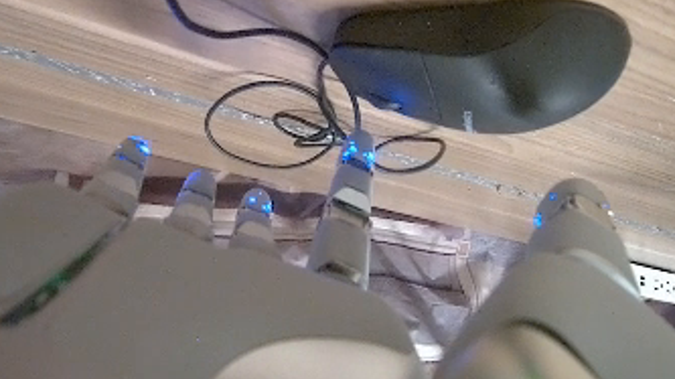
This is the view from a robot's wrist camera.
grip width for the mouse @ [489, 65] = 4.9 cm.
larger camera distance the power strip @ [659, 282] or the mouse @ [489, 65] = The power strip.
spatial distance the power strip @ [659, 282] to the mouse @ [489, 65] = 81.8 cm.
